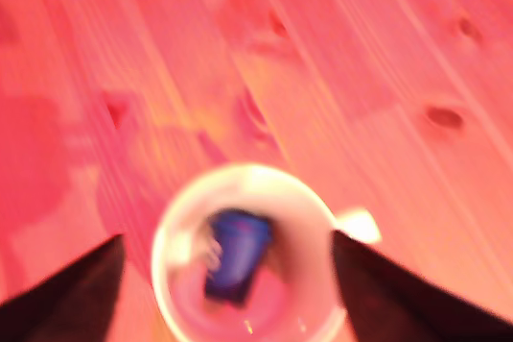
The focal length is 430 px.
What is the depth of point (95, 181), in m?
0.264
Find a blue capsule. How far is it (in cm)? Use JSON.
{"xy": [235, 255], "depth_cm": 21.6}
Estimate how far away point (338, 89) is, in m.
0.303
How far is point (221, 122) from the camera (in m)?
0.285
